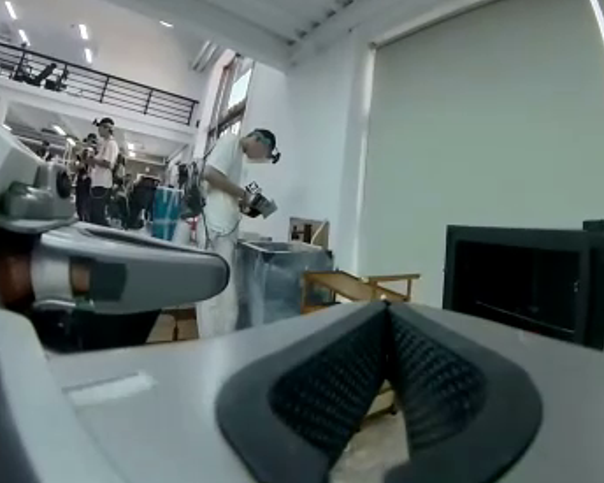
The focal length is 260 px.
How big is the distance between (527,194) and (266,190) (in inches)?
100.19

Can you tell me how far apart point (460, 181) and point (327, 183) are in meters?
1.056

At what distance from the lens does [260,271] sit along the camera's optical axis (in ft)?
5.667

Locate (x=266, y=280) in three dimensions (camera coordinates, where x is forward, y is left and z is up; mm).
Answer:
(1716, 221, -237)

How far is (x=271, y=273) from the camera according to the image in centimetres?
172.4

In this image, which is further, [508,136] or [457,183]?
[457,183]

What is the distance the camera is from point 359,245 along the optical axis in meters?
2.078

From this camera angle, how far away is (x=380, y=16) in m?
1.573

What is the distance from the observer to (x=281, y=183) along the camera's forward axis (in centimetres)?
270.2

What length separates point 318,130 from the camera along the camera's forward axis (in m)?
2.192

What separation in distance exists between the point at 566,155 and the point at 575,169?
0.086 metres

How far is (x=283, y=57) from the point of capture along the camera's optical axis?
2.535m

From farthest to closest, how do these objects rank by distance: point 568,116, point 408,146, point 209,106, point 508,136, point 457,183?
1. point 209,106
2. point 408,146
3. point 457,183
4. point 508,136
5. point 568,116

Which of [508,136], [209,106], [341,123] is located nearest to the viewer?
[508,136]

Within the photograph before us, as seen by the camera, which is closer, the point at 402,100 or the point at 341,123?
the point at 402,100

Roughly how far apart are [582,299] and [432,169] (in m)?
1.454

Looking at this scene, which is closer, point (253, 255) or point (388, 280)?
point (388, 280)

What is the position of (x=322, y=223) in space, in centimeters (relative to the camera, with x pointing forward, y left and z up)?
(206.8, -15.1, 13.2)

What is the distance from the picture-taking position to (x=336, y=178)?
1.988 meters

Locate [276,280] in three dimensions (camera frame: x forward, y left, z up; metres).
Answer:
(1.749, 0.161, -0.242)

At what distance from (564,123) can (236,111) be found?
519.8cm

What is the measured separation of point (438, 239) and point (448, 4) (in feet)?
5.451

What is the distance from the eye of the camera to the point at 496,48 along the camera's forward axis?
1.003 metres
